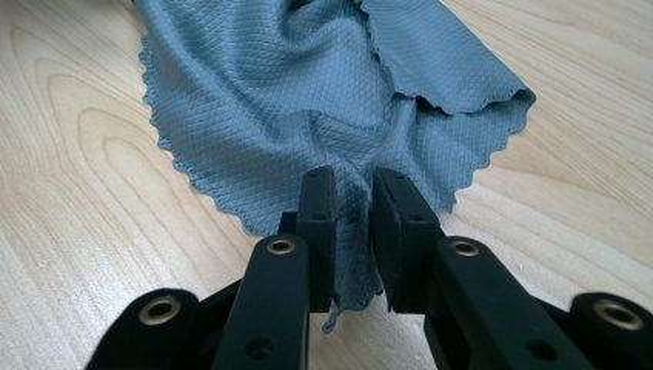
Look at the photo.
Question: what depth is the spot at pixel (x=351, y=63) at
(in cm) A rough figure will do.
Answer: The spot at pixel (x=351, y=63) sits about 15 centimetres away.

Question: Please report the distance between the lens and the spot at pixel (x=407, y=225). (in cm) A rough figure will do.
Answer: 7 centimetres.

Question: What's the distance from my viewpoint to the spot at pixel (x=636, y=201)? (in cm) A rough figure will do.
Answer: Close to 13 centimetres.

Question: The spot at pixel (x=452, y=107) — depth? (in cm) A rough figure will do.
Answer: 14 centimetres or so.

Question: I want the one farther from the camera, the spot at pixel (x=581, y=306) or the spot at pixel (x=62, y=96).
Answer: Farther: the spot at pixel (x=62, y=96)

